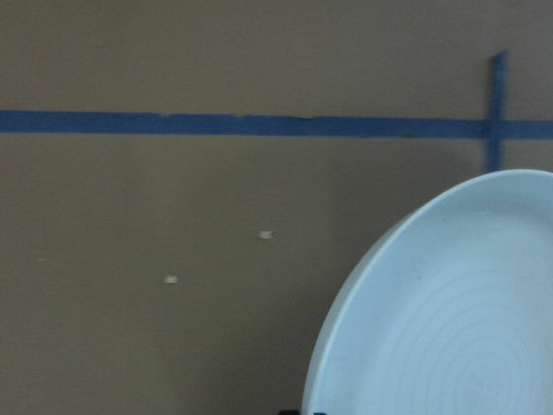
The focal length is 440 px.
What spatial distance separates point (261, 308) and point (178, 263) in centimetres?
4.5

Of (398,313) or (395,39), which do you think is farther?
(395,39)

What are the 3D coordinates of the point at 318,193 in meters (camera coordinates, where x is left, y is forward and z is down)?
(-0.020, 0.213, -0.007)

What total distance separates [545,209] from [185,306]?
0.166 meters

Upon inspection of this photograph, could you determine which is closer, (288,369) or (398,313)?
(398,313)

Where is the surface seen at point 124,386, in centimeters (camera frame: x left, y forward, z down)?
(6.9, 19.8, 8.1)

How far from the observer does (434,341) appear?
18.6 centimetres

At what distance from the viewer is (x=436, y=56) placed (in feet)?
0.732

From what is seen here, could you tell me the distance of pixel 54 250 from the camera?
7.53 inches

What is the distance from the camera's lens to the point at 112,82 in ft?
0.640

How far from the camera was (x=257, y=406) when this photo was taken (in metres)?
0.209

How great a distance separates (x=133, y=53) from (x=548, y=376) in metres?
0.243

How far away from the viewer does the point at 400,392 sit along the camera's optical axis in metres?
0.181

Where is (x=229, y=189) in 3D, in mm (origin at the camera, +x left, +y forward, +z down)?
(22, 205, -8)

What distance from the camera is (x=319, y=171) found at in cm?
21.3

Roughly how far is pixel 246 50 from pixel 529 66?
15.2 centimetres

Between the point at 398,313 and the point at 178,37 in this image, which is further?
the point at 178,37

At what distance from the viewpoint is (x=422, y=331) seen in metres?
0.184

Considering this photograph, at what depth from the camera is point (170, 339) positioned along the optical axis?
201mm

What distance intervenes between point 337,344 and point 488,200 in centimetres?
8.7

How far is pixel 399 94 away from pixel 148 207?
135 millimetres
